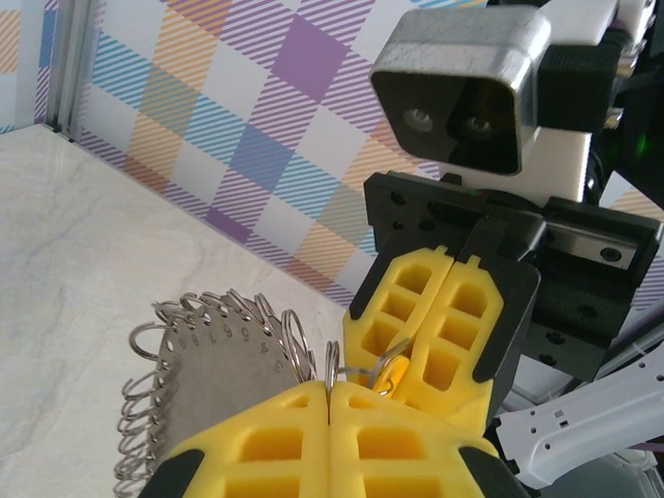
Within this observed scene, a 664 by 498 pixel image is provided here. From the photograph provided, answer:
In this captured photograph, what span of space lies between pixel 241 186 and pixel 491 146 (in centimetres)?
63.0

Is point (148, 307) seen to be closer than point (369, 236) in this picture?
Yes

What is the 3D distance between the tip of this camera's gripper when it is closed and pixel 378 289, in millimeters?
54

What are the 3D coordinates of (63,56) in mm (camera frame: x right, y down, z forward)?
(-410, -303, 629)

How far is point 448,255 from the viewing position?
0.138m

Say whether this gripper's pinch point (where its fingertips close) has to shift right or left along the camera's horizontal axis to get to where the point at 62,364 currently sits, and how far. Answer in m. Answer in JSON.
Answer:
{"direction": "left", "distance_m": 0.268}

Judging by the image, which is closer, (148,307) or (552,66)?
(552,66)

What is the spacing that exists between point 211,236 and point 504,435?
493 millimetres

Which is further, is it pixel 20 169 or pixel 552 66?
pixel 20 169

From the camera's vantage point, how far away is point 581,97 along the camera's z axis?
100mm

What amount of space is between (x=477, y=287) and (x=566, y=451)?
36.3cm

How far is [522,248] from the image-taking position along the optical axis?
0.423 ft

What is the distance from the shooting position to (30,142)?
61.0 centimetres

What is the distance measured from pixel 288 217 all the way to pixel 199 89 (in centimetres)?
25.0

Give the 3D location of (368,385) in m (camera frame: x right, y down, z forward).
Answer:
(0.012, 0.037, 0.112)

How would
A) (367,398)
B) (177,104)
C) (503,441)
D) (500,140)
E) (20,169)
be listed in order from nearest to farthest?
1. (367,398)
2. (500,140)
3. (503,441)
4. (20,169)
5. (177,104)

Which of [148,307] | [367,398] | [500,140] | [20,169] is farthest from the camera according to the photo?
[20,169]

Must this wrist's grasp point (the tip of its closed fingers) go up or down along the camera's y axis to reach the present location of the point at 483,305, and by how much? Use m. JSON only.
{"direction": "up", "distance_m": 0.018}

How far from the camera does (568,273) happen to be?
5.74 inches

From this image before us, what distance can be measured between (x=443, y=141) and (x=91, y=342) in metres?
0.450

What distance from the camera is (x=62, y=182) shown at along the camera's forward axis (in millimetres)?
585

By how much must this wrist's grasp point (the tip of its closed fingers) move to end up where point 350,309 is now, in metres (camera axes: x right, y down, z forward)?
(0.007, -0.015, 0.047)

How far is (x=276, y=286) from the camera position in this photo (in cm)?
65.3

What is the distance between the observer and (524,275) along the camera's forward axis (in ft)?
0.405

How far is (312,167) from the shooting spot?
664 millimetres

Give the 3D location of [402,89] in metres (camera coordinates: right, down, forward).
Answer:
(0.021, -0.044, 0.112)

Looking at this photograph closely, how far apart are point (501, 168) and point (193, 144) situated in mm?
652
